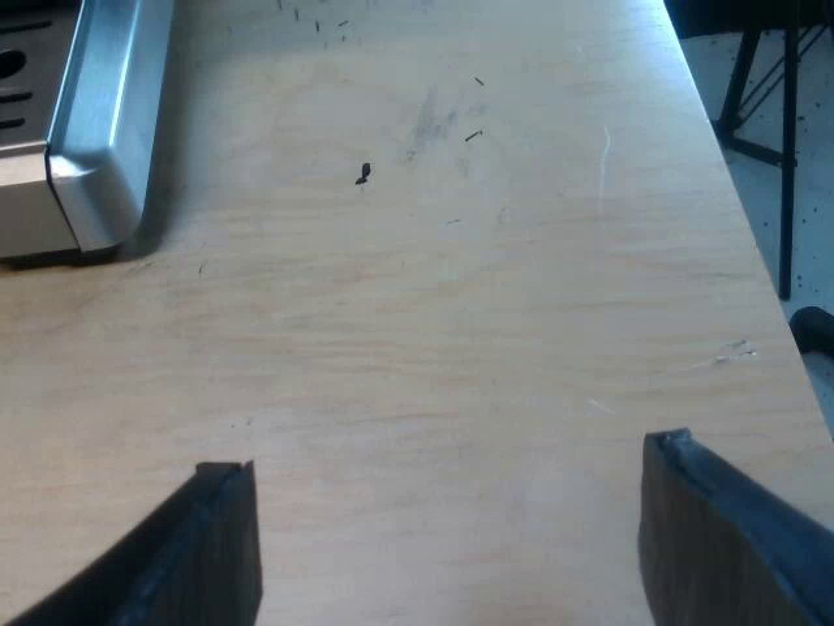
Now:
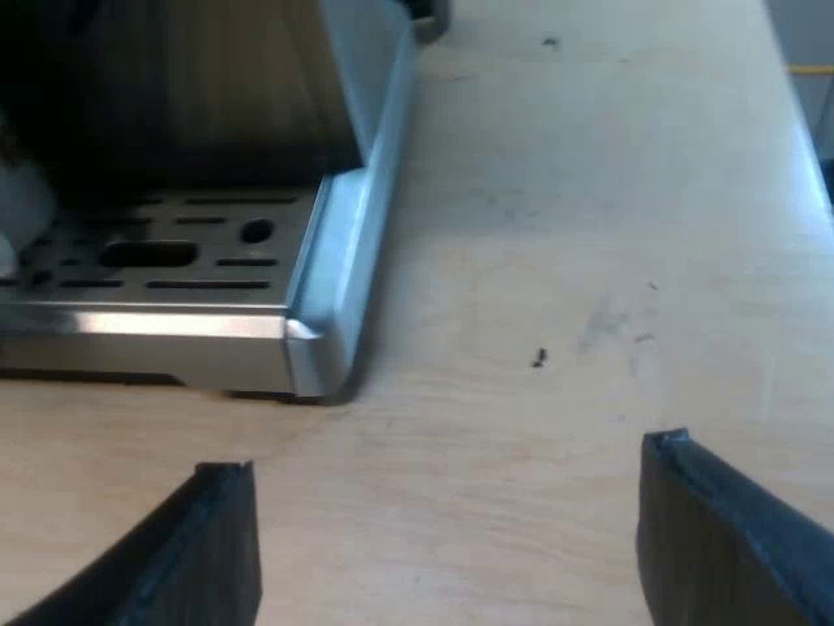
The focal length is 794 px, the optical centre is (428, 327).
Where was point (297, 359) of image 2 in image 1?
[72, 203]
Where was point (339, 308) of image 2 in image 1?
[113, 137]
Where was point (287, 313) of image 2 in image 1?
[47, 149]
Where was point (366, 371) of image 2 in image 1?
[169, 216]
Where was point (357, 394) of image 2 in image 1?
[160, 243]
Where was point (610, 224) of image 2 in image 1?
[428, 24]
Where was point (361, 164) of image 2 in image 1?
out of view
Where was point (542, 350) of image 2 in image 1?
[366, 165]
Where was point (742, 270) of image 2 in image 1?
[570, 51]
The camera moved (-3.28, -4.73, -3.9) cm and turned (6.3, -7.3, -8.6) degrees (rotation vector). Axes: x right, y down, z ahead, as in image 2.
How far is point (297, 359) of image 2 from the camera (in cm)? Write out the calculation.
Match in image 1: (72, 203)
Lens distortion: small
Corrected for the turn = (72, 203) rotated by (-6.3, 7.3, 8.6) degrees = (206, 253)
Disparity in y = 253 - 359 = -106 px
Pixels from centre = 253 - 327 = -74 px
Depth = (focal length * move down - pixels from centre * move ahead) / disparity = (794 * (-4.73) - (-74) * (-3.9)) / (-106) = (-3755.62 - 288.6) / (-106) = -4044.22 / (-106) = 38.2 cm
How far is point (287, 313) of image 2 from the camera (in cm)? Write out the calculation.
Match in image 1: (47, 149)
Lens distortion: small
Corrected for the turn = (47, 149) rotated by (-6.3, 7.3, 8.6) degrees = (193, 201)
Disparity in y = 201 - 313 = -112 px
Pixels from centre = 201 - 327 = -126 px
Depth = (focal length * move down - pixels from centre * move ahead) / disparity = (794 * (-4.73) - (-126) * (-3.9)) / (-112) = (-3755.62 - 491.4) / (-112) = -4247.02 / (-112) = 37.9 cm
